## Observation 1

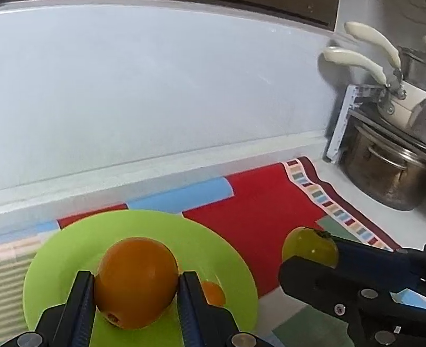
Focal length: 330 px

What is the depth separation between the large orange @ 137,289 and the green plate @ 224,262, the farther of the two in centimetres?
22.6

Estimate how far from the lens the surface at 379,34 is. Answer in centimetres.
45.0

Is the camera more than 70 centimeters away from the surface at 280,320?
no

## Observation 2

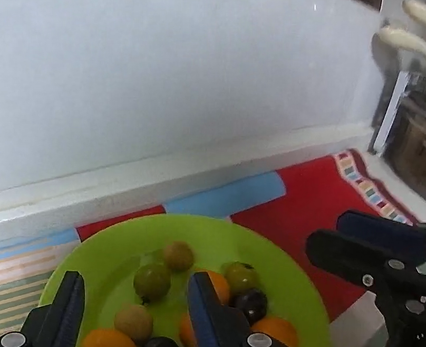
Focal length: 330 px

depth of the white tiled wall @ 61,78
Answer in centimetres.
20.6

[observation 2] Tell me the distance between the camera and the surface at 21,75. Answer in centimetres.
18.6

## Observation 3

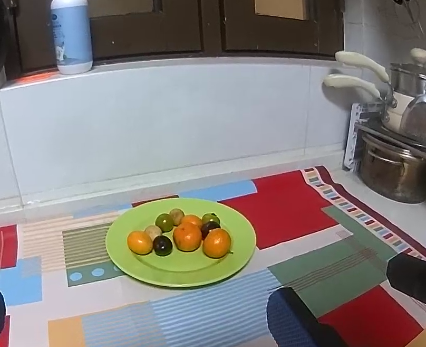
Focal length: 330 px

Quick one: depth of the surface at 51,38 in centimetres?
46.5

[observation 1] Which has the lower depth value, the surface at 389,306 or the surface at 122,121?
surface at 389,306

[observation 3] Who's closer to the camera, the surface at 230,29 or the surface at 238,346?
surface at 238,346

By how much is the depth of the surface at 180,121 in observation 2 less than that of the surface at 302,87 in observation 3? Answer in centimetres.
35.3

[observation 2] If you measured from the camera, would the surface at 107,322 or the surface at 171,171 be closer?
surface at 107,322

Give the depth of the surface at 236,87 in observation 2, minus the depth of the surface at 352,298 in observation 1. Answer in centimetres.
20.1

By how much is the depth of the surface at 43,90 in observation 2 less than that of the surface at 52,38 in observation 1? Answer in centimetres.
5.0

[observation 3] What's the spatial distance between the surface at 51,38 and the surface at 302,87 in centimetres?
49.1

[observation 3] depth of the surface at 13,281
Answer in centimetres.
36.7

